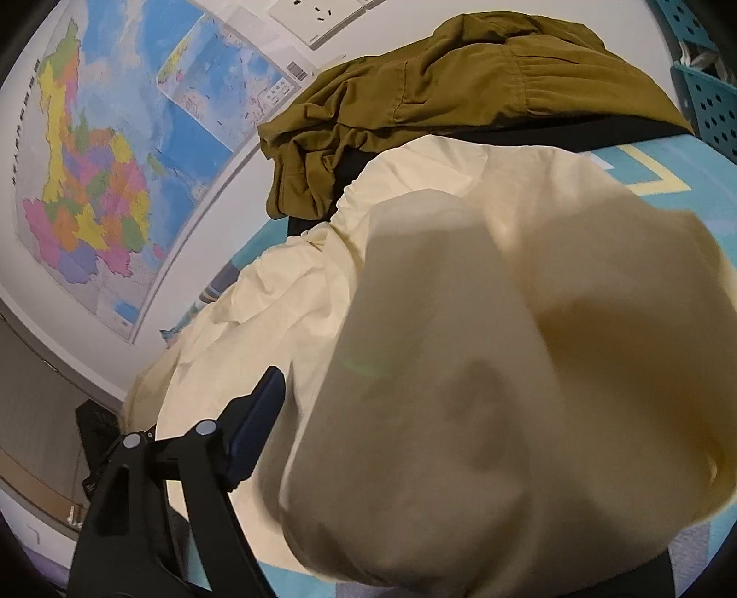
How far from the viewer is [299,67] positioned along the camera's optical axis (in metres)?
0.245

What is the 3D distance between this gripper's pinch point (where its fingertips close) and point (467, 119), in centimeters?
18.5

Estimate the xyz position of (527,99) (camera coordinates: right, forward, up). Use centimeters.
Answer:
(10.7, 13.6, 13.6)

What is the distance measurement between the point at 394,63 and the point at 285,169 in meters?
0.146

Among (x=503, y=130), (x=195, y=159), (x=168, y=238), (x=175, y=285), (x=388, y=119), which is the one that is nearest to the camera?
(x=503, y=130)

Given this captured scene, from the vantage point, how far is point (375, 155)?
234 millimetres

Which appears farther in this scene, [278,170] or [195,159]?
[195,159]

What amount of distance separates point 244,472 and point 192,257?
1.672 feet

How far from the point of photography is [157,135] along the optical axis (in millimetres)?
279

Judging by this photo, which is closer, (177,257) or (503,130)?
(503,130)

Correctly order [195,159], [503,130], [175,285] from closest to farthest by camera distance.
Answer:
[503,130]
[195,159]
[175,285]

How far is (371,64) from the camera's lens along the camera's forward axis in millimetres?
213

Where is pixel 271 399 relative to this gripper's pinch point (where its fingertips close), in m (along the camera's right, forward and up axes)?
(-0.036, -0.039, 0.001)

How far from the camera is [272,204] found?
27.7cm

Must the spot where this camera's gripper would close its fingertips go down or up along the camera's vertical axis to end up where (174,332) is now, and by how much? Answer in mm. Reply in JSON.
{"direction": "down", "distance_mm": 56}

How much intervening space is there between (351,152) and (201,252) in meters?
0.359

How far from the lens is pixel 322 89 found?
22.3cm

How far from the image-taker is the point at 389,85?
18.9 centimetres

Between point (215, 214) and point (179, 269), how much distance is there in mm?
174

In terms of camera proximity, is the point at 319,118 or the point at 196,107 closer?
the point at 319,118

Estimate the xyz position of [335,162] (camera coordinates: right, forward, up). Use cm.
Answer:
(-3.4, 24.6, 12.9)

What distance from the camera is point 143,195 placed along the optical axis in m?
0.347

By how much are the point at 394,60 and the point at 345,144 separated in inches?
4.12

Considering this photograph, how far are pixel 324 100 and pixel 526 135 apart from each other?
0.620 ft

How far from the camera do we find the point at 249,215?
400 millimetres

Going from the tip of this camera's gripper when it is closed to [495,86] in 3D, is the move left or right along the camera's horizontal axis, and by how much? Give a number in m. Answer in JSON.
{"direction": "right", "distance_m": 0.087}

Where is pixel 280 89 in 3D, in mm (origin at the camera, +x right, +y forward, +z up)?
(-110, 264, 255)
